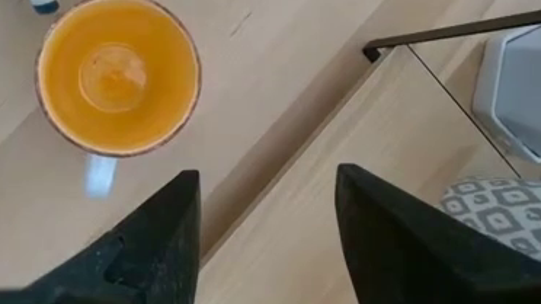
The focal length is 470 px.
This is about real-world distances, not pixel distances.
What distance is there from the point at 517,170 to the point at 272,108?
0.243m

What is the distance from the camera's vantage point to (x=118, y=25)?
0.903 ft

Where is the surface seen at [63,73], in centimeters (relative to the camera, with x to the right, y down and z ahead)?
(-12.4, -4.7, 26.9)

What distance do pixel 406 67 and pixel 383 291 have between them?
0.312 m

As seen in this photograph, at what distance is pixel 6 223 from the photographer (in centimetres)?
31.8

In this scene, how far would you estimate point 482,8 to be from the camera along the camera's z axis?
44.0 centimetres

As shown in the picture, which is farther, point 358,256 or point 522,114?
point 522,114

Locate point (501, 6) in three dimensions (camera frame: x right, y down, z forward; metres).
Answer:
(0.208, -0.133, 0.447)

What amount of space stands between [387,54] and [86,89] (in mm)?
225

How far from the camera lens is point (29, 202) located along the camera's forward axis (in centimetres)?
32.2

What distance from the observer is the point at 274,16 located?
37.1 cm

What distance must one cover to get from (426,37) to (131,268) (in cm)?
32.0

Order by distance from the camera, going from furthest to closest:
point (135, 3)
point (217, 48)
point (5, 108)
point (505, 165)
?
1. point (505, 165)
2. point (217, 48)
3. point (5, 108)
4. point (135, 3)

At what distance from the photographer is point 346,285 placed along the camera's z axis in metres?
0.382

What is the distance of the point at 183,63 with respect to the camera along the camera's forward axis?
0.265 metres

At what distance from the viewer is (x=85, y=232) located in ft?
1.112

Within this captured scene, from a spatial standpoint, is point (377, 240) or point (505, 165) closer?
point (377, 240)

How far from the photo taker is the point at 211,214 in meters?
0.373

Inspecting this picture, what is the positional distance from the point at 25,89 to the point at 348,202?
0.942 feet

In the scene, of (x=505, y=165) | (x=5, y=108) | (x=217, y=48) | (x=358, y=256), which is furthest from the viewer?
(x=505, y=165)

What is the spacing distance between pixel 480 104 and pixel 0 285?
0.422 meters

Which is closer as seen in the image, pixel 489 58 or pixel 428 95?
pixel 428 95

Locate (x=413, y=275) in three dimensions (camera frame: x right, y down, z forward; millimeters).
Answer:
(21, 18, 75)
